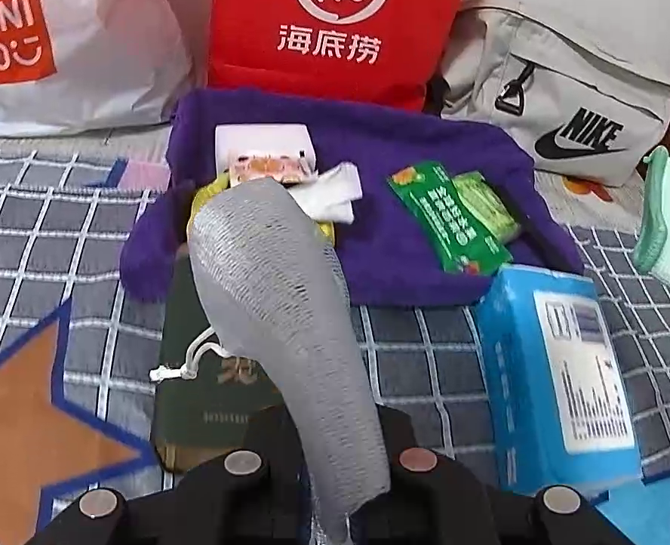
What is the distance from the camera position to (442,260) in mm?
371

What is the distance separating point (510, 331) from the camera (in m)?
0.287

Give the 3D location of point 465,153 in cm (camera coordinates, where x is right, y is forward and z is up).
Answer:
(13.7, 46.2, 12.3)

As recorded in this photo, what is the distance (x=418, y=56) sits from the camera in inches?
16.15

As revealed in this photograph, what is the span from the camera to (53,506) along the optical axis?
19.6 centimetres

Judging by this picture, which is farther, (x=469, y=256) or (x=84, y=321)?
(x=469, y=256)

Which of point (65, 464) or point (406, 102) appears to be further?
point (406, 102)

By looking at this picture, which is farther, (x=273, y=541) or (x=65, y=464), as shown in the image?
(x=65, y=464)

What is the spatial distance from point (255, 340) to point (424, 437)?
226 mm

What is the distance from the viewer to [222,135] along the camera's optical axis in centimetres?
36.4

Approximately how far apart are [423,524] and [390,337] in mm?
248

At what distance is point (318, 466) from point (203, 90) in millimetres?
393

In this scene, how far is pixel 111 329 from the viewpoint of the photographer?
10.52 inches

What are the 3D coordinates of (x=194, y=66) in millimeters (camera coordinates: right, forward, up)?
(-146, 433, 214)

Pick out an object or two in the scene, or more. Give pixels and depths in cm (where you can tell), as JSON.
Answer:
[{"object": "green packet", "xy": [458, 217], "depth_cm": 38.6}, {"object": "beige Nike bag", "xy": [567, 93], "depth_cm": 43.5}, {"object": "dark green box", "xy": [213, 395], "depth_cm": 20.4}, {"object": "purple towel", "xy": [367, 245], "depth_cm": 36.3}, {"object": "grey mesh pouch", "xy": [284, 319]}, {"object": "white drawstring", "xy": [190, 361]}]

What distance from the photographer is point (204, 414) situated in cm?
19.7

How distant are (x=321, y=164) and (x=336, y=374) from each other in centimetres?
35.3

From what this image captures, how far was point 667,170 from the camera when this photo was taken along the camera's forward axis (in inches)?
5.74
